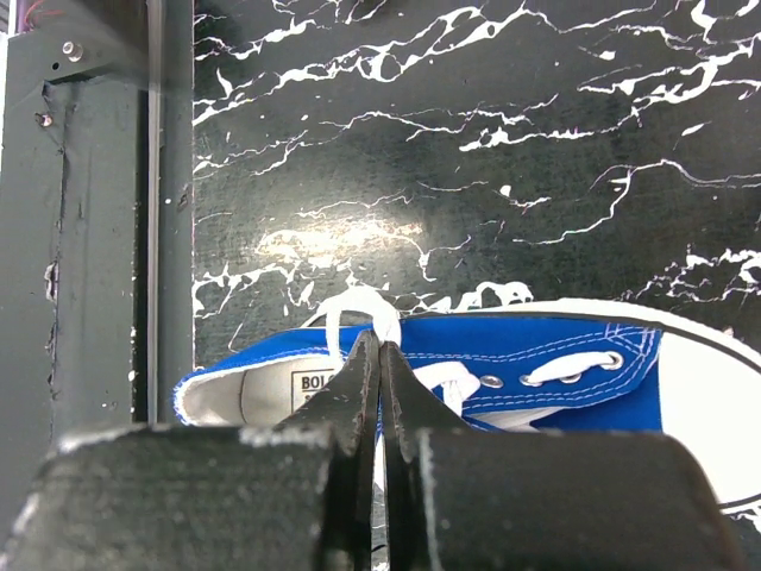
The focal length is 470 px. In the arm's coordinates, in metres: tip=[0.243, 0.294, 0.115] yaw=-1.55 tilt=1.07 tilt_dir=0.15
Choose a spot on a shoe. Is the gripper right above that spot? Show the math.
Shoe: pixel (564, 363)
Where the gripper would land: (426, 361)
Gap right in the picture: about 0.064 m
Gap up in the picture: about -0.003 m
Picture right, in the arm's axes = (cos(yaw), sin(yaw)) = (cos(-1.55), sin(-1.55)) = (0.021, -1.000)
Picture up, in the arm's axes = (-sin(yaw), cos(yaw)) = (1.000, 0.021)
Move = gap right * picture right + gap up * picture up = 0.064 * (0.021, -1.000) + (-0.003) * (1.000, 0.021) = (-0.002, -0.064) m
New position = tip + move = (0.243, 0.294) + (-0.002, -0.064) = (0.241, 0.230) m
Length of the move = sqrt((-0.002)^2 + (-0.064)^2) = 0.064 m
Lined up (within 0.02 m)? 0.064 >= 0.02, so no
